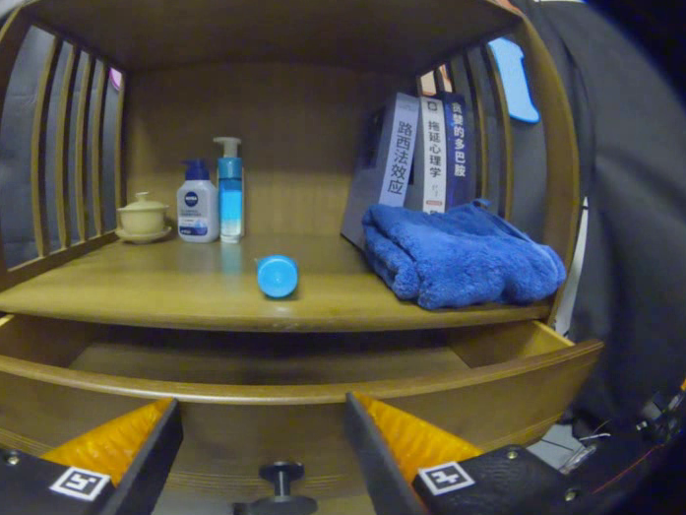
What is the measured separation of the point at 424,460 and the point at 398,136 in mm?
413

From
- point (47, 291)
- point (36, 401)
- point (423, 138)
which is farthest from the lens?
point (423, 138)

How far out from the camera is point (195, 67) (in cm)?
44.7

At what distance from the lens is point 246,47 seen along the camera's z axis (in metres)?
0.41

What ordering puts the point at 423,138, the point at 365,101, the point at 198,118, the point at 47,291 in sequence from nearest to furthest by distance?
1. the point at 47,291
2. the point at 423,138
3. the point at 198,118
4. the point at 365,101

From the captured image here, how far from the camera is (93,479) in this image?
0.145ft

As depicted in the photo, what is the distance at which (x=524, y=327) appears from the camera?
11.01 inches

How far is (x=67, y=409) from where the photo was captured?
0.11m

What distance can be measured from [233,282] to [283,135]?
0.36 m

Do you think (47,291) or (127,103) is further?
(127,103)

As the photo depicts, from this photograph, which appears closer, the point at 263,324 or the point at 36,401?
the point at 36,401

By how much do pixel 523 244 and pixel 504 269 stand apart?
54 millimetres

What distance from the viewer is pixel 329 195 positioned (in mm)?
565

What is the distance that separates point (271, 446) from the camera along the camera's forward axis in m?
0.14

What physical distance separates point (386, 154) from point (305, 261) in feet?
0.65

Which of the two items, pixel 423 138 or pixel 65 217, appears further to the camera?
pixel 423 138

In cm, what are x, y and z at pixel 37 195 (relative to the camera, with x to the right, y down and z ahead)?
(-31.2, -8.7, 22.0)

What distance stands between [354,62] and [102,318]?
0.59 meters

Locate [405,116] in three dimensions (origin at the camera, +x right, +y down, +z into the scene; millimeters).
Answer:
(95, -218, 398)

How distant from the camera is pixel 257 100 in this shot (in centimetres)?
49.4

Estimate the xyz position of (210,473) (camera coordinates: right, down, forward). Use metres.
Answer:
(-0.067, 0.140, 0.131)

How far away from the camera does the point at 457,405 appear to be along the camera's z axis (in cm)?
16.3

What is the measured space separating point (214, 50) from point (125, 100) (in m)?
0.19
